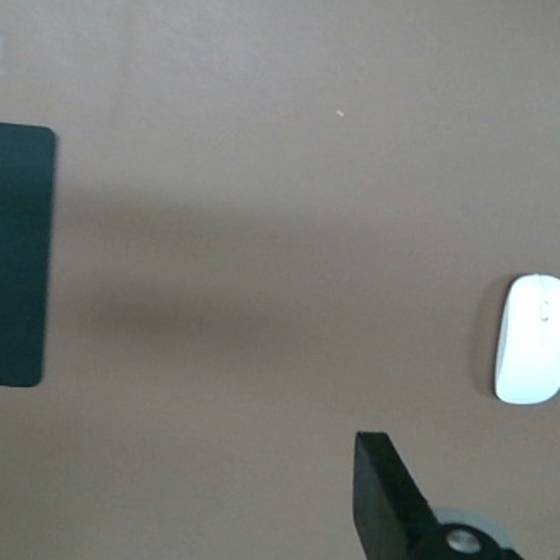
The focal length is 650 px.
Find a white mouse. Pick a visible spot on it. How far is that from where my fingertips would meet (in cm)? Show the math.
Where the fingertips would meet: at (164, 445), depth: about 16.4 cm
White mouse: at (537, 322), depth: about 52.5 cm
Ahead = object depth - fingertip depth = 52.5 - 16.4 = 36.1 cm
Right of the fingertips: about 28.1 cm
Down from the fingertips: about 3.7 cm
Straight-line distance = sqrt(ahead^2 + right^2 + down^2) = sqrt(36.1^2 + 28.1^2 + 3.7^2) = 45.9 cm
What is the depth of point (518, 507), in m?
0.57
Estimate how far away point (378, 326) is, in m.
0.54
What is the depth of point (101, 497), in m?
0.54
